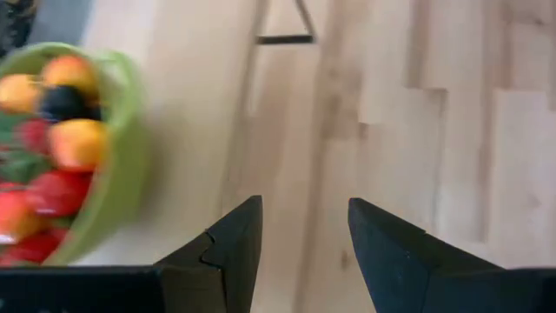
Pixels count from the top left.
need distance point (510, 229) to point (472, 133)
I need it in centimetres.
=> About 9.8 cm apart.
need distance point (473, 128) to point (20, 183)
I need it in centimetres.
=> About 37.1 cm apart.
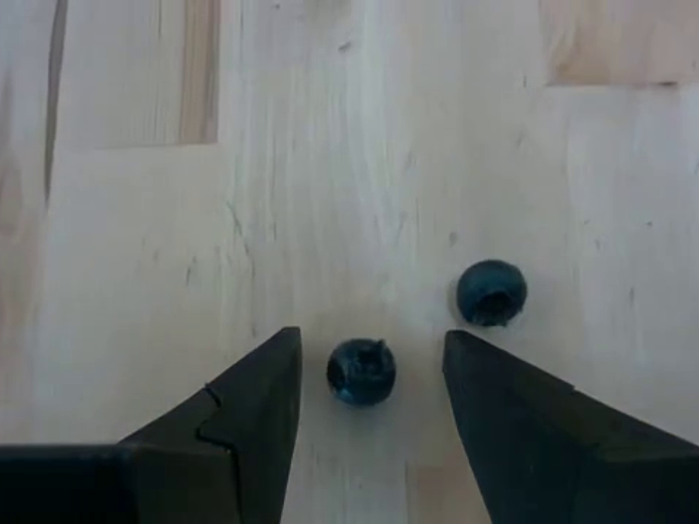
need distance point (92, 294) to point (682, 300)
I need it in centimetres.
=> About 14.2 cm apart.
need distance point (465, 169) to point (326, 406)
I need it in centimetres.
=> About 6.7 cm apart.
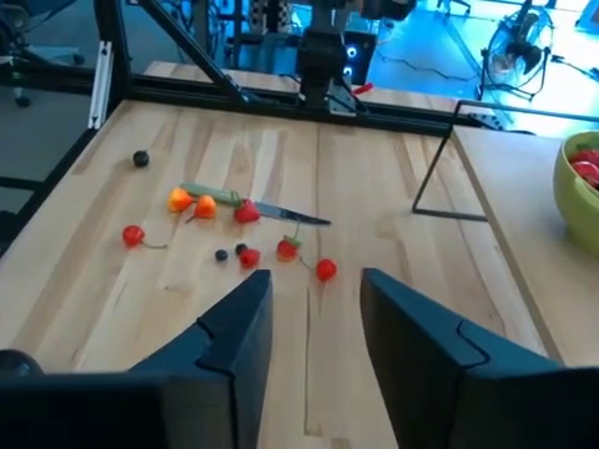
need distance point (68, 110) to point (518, 331)
I need it in centimetres.
=> About 248.2 cm apart.
need distance point (384, 106) to point (49, 96)
I need it in centimetres.
=> About 228.5 cm apart.
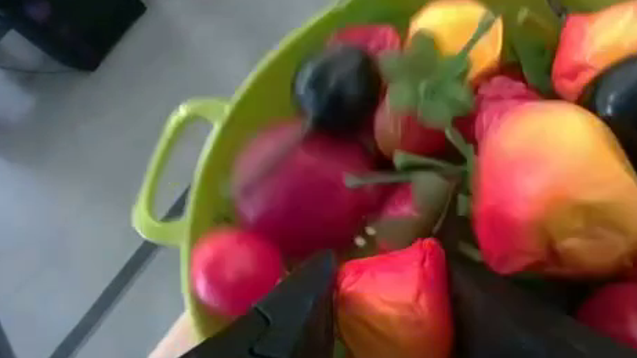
need distance point (417, 25) to point (113, 17)
I need it in centimetres.
=> About 252.9 cm apart.
need distance point (83, 98) to point (78, 64)
I need it in centimetres.
=> About 18.0 cm apart.
